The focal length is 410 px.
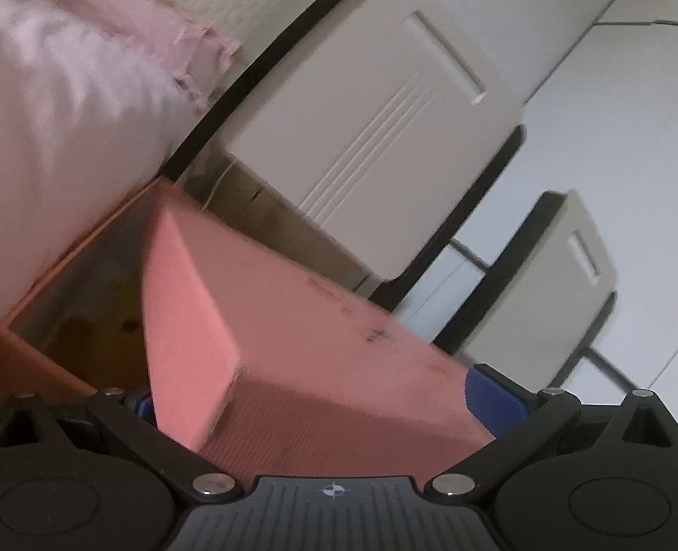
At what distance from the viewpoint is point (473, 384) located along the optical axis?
135 millimetres

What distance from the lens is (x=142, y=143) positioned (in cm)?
31.1

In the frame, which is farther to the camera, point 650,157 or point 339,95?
point 650,157

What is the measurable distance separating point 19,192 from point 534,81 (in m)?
1.762

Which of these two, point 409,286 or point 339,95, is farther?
point 409,286

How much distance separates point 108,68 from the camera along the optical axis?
0.295 metres

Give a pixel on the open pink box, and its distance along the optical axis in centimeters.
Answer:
[66, 257], 15.7 centimeters

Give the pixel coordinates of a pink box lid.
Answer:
(305, 333)

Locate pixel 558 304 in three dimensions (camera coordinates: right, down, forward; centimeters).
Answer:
(40.0, 5.4, 66.4)

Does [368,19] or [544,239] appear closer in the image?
[368,19]

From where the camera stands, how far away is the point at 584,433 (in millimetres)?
82

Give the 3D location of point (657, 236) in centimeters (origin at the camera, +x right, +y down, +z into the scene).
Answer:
(74.3, -8.9, 73.5)

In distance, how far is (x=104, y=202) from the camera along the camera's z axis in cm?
21.9

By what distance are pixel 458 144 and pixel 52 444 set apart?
53.3cm

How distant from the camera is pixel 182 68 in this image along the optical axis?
702 millimetres

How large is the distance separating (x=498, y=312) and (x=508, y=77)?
1205mm

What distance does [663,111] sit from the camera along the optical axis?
864 millimetres

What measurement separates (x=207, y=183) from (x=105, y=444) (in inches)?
37.63

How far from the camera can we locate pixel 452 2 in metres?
1.202
